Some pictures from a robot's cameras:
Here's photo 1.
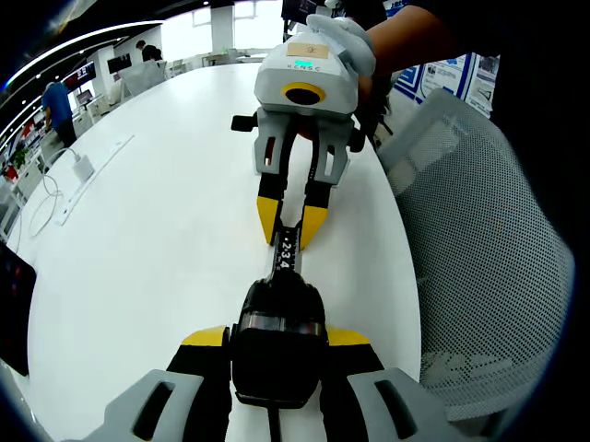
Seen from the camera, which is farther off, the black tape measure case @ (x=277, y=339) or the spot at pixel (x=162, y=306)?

The spot at pixel (x=162, y=306)

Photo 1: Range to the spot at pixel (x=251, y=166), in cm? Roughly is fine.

27 centimetres

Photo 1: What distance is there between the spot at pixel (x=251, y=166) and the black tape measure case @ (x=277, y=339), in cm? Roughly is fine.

25 centimetres

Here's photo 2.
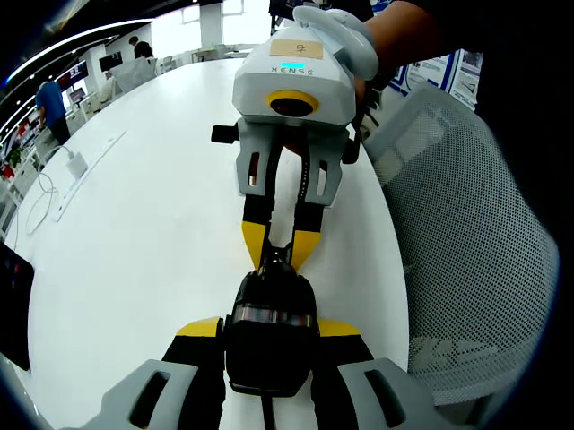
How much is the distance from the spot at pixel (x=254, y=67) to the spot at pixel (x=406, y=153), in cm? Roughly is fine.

32 centimetres

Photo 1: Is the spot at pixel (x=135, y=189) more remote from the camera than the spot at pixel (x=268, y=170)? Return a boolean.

True

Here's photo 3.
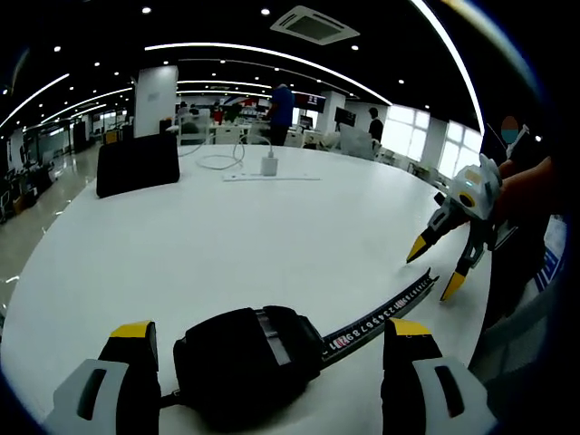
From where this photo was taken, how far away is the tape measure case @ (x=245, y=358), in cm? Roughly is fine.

7 centimetres

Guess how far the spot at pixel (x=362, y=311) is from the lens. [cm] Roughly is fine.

18 centimetres

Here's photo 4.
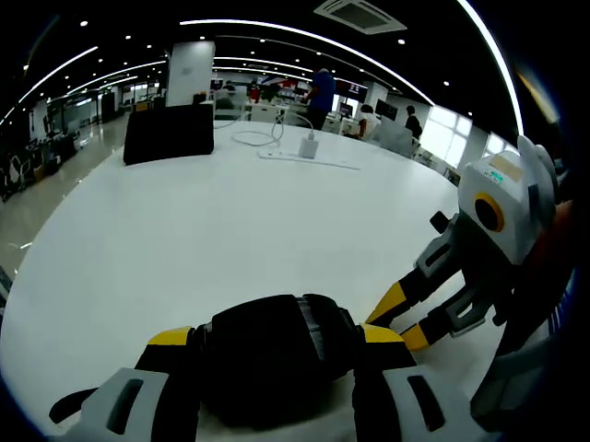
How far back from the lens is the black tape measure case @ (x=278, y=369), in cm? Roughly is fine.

6 centimetres

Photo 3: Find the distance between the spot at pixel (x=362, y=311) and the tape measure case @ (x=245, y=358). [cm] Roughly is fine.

16 centimetres

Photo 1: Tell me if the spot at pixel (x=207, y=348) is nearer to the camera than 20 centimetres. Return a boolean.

True

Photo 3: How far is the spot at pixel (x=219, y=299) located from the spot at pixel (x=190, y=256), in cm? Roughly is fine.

8 centimetres

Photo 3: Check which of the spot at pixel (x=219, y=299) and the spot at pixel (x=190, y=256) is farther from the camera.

The spot at pixel (x=190, y=256)

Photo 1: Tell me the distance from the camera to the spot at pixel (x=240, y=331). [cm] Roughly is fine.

8 centimetres

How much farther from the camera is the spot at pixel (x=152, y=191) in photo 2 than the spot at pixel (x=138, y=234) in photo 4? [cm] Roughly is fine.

4 centimetres

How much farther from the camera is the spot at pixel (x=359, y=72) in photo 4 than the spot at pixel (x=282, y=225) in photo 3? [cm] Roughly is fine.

406 centimetres

